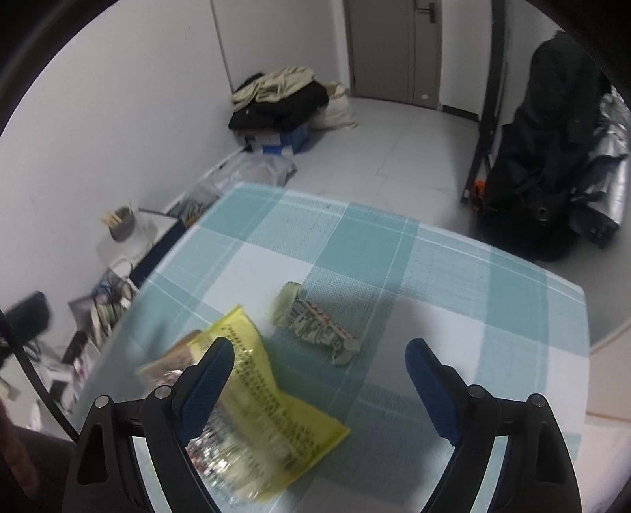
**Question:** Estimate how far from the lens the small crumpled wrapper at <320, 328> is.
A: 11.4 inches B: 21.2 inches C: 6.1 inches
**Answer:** C

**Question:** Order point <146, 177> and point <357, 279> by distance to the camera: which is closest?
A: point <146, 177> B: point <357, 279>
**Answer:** B

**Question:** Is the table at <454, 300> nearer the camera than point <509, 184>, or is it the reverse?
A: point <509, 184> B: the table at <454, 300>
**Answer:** B

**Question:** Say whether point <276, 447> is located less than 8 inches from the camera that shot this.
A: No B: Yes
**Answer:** B

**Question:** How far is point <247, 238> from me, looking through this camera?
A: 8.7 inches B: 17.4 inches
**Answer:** A

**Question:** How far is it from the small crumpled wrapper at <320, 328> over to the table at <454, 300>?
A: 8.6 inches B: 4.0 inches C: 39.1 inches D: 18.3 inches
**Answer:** B

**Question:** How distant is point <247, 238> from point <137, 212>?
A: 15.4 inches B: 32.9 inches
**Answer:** B

